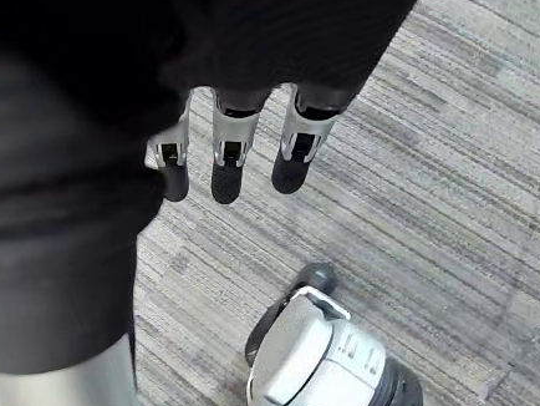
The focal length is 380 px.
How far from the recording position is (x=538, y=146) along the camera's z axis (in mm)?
571

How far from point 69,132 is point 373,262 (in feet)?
1.796

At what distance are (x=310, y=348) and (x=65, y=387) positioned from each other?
20.4 cm

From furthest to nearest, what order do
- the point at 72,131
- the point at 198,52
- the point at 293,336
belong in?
the point at 293,336 > the point at 198,52 > the point at 72,131

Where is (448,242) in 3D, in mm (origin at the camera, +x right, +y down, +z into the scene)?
(242, 56, 556)

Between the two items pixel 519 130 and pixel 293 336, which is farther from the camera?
pixel 519 130

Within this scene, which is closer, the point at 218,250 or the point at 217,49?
the point at 217,49

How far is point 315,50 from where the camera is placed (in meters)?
0.079

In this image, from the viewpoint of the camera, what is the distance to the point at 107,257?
0.052m

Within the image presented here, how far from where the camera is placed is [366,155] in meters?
0.582

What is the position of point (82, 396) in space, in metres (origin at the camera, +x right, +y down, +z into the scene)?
(-0.031, 0.032, 0.056)

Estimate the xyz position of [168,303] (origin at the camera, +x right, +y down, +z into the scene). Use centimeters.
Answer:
(-15.9, 15.7, 56.5)

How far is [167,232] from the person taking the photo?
1.918 ft

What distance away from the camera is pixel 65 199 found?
4.5 cm

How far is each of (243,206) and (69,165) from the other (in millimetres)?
537

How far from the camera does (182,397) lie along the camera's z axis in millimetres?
539

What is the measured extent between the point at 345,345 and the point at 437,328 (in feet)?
1.169

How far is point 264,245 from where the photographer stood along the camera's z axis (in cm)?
56.9

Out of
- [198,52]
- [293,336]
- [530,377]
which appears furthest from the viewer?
[530,377]

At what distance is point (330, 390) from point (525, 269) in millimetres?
437

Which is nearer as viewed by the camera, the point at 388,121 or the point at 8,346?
the point at 8,346

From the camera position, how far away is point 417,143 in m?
0.580

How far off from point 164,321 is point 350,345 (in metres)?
0.396
